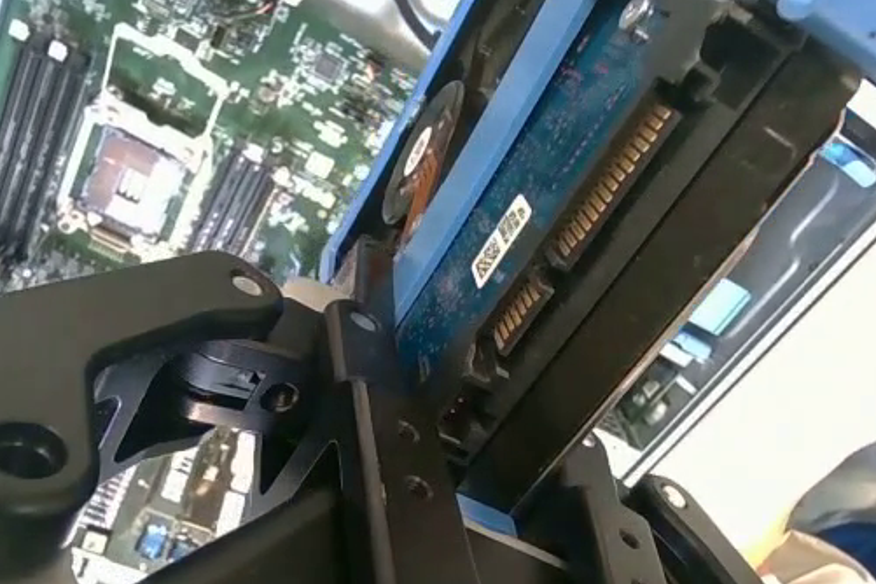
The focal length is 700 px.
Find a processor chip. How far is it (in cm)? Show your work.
Position in the image: (135, 180)
Endpoints: (93, 168), (169, 204)
Span in pixels = √((169 - 93)² + (204 - 168)²) = 84 px
Real span ≈ 5.0 cm
Depth = focal length · real span / span in pixels = 700 · 5.0 / 84 = 41.7 cm
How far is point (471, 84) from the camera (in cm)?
15.5
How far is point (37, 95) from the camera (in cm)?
40.5
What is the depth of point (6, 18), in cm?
38.3
